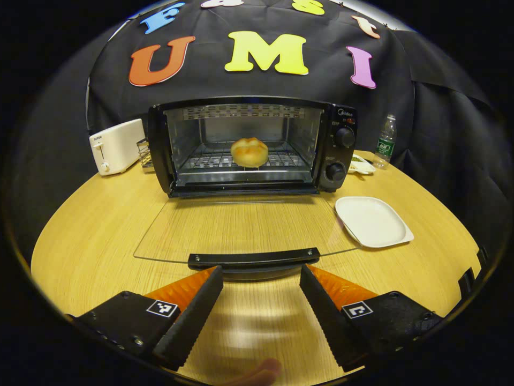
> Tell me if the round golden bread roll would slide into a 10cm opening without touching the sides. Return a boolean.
true
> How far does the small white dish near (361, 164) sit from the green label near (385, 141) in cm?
12.4
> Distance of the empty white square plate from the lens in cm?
24.4
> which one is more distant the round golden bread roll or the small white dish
small white dish
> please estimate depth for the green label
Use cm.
39.8
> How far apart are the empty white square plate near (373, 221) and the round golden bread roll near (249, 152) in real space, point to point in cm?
24.7
